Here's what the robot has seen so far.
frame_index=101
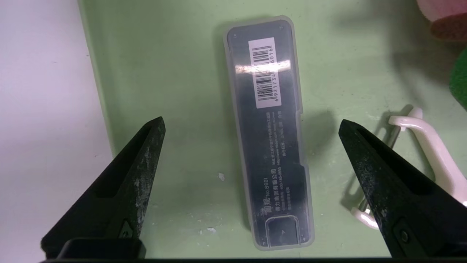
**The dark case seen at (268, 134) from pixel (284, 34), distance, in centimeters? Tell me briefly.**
roughly 5.2 centimetres

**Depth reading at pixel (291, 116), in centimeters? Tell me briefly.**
12.3 centimetres.

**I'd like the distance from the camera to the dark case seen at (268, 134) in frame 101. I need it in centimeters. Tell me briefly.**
Estimated at 12.5 centimetres.

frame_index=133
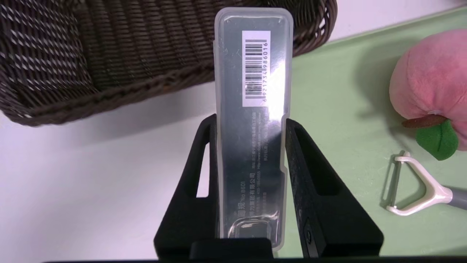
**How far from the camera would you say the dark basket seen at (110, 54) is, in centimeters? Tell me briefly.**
Around 28.7 centimetres.

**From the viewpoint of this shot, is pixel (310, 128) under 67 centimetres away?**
Yes

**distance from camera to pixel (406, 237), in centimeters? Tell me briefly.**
Estimated at 26.2 centimetres.

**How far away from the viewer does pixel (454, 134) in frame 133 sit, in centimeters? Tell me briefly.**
Approximately 21.4 centimetres.

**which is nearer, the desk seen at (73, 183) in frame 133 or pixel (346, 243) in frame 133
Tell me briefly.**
Pixel (346, 243) in frame 133, by the look of it.

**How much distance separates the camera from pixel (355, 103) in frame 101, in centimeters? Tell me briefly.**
Approximately 13.3 centimetres.

